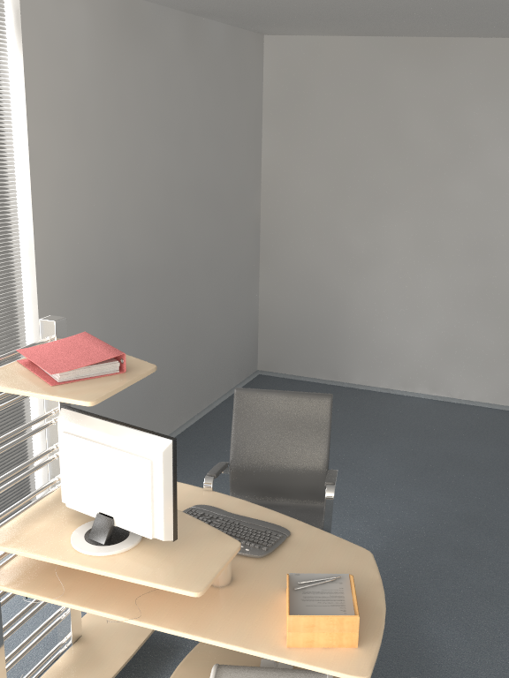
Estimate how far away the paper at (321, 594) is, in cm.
260.9
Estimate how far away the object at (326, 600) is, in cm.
260.3
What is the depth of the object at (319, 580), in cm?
270.5
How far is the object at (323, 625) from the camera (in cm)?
261.8
